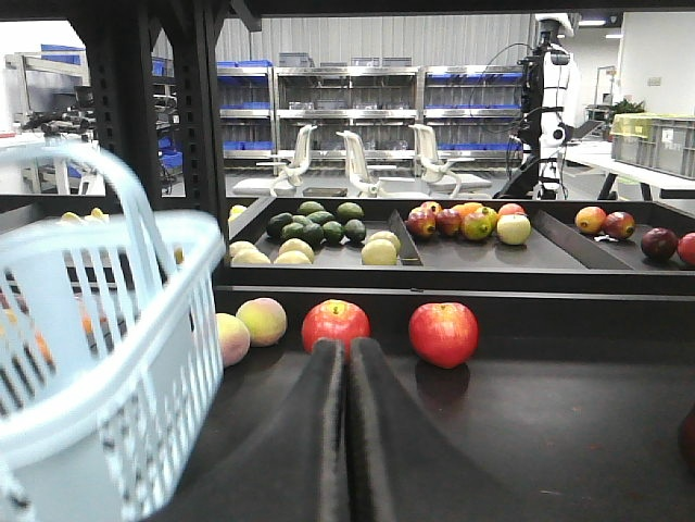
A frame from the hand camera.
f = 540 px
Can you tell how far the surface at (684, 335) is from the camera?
It's about 826 mm away.
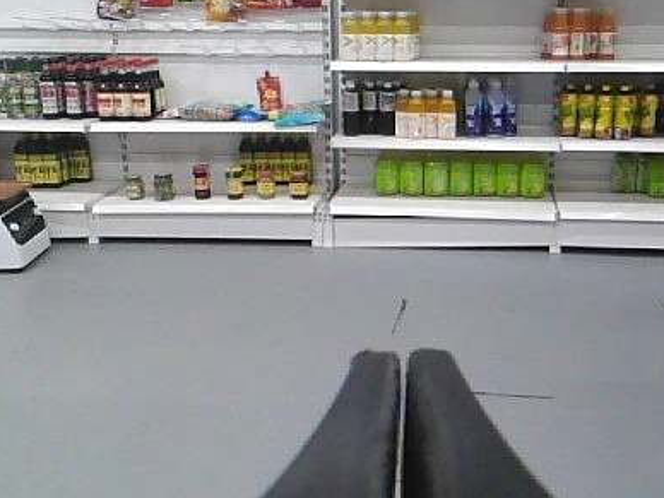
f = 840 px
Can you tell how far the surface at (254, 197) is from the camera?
It's about 3377 mm away.
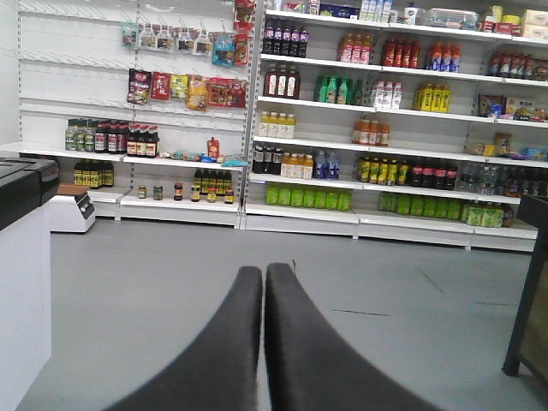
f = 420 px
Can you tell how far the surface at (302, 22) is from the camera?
It's about 3040 mm away.
